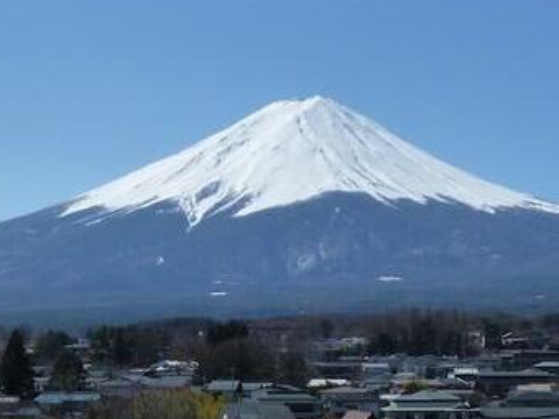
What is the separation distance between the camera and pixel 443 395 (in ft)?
105

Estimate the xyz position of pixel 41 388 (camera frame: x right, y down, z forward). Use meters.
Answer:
(-7.00, 5.29, 38.43)

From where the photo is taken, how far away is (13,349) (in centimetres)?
4074

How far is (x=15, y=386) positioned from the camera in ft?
128

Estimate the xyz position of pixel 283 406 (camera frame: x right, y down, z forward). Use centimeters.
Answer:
(8, 383, 2514)

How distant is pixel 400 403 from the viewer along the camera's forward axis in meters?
28.4

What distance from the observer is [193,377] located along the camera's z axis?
37778 millimetres

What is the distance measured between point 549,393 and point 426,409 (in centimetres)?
714

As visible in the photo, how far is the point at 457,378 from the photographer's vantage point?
4014cm

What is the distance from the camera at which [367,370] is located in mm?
43923

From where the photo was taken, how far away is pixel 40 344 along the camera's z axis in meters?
53.7

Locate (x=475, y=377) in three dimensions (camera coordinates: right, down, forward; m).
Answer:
(6.03, 5.15, 39.62)

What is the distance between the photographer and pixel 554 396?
3128cm

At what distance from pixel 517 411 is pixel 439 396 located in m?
3.85
